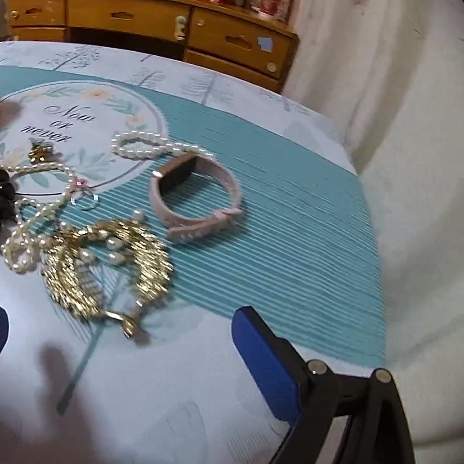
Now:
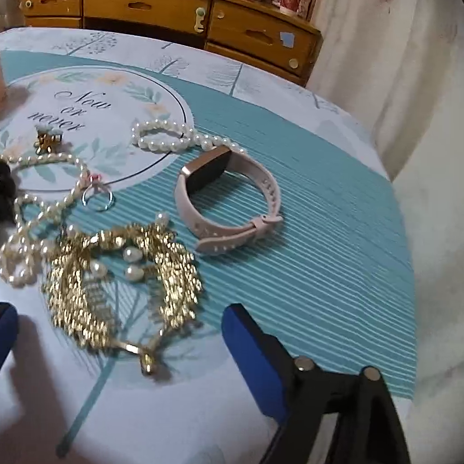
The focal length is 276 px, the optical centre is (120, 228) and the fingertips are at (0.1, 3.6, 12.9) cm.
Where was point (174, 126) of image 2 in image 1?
[149, 135]
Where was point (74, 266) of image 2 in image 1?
[67, 254]
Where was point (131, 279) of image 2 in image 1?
[114, 263]
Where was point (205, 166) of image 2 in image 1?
[174, 169]
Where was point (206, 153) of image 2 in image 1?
[176, 159]
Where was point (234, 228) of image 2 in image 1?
[199, 219]
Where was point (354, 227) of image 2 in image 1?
[315, 217]
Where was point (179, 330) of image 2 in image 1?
[154, 303]
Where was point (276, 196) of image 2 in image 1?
[237, 192]
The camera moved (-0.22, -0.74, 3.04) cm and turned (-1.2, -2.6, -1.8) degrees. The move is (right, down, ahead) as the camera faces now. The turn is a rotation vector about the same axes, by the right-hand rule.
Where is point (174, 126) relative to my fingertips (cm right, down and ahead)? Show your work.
Same point in image 1: (149, 135)
Lens distortion: small
Without the rotation = (149, 135) rotated by (1.2, 2.6, 1.8) degrees = (165, 129)
Parallax in x = 165 − 174 = -9 px, too small to triangulate
Depth ≈ 18.9 cm
Right of the camera ≈ 3.9 cm
Down from the camera ≈ -7.5 cm
From the fingertips = (right, down, depth) − fingertips = (3.9, -7.5, 18.9) − (0.1, 3.6, 12.9) = (3.8, -11.1, 6.0) cm
Is that point where the fingertips would close? no
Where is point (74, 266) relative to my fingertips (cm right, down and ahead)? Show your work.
Same point in image 1: (67, 254)
Lens distortion: small
Without the rotation = (67, 254) rotated by (1.2, 2.6, 1.8) degrees = (79, 247)
Parallax in y = 247 − 266 = -19 px
Pixels from centre = 247 − 228 = 19 px
Depth = (focal length × move down − pixels from centre × move ahead) / parallax = (276 × (-0.74) − 19 × 3.04) / (-19) = (-204.24 − 57.76) / (-19) = -262 / (-19) = 13.8 cm
Right of the camera = (x − centre x) × depth / focal length = (74 − 120) × 13.8 / 276 = -2.3 cm
Down from the camera = (y − centre y) × depth / focal length = (266 − 228) × 13.8 / 276 = 1.9 cm
From the fingertips = (right, down, depth) − fingertips = (-2.3, 1.9, 13.8) − (0.1, 3.6, 12.9) = (-2.4, -1.7, 0.9) cm
Is that point where the fingertips would close? maybe
